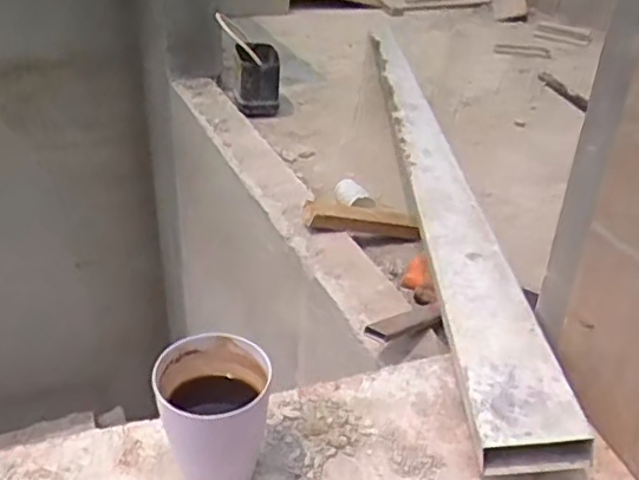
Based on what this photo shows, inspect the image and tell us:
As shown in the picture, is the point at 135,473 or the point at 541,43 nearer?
the point at 135,473

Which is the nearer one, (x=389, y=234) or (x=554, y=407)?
(x=554, y=407)

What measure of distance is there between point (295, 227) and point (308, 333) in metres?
0.188

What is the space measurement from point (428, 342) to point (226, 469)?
1.839ft

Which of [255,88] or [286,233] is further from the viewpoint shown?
[255,88]

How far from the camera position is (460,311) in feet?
2.051

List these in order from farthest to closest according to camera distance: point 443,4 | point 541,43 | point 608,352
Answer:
point 443,4
point 541,43
point 608,352

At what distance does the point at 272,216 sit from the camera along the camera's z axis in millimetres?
1302

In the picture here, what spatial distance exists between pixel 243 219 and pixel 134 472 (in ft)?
3.475

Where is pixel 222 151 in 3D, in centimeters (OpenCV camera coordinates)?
(-21.0, -19.1, 150.3)

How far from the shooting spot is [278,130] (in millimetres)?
1673

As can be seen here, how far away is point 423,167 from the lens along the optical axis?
993 millimetres

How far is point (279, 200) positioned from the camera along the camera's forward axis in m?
1.328

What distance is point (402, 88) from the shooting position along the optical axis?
138.9 cm

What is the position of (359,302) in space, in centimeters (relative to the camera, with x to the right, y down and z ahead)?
(6.2, 9.6, 106.5)

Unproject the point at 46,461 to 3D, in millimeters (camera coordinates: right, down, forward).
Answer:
(-196, 159, 499)

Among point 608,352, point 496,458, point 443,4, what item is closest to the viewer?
point 496,458

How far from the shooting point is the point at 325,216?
121.2cm

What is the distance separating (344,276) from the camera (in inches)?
43.74

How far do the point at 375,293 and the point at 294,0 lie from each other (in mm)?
1864

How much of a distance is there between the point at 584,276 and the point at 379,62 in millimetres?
1309

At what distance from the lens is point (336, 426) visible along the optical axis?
1.734 feet
